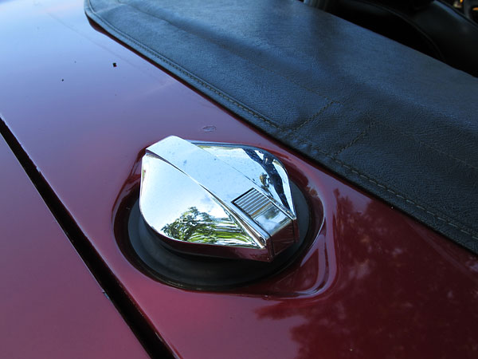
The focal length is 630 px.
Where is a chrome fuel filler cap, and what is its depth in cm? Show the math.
Pixel: (217, 200)
Endpoints: (141, 175), (297, 226)
Apparent size = √((297 − 141)² + (226 − 175)²) = 164 px
Actual size ≈ 8.2 cm
Depth = focal length × actual size ÷ apparent size = 630 × 8.2 ÷ 164 = 31.5 cm
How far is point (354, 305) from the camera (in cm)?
29.6
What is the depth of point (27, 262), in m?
0.318
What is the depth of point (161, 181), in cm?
32.8
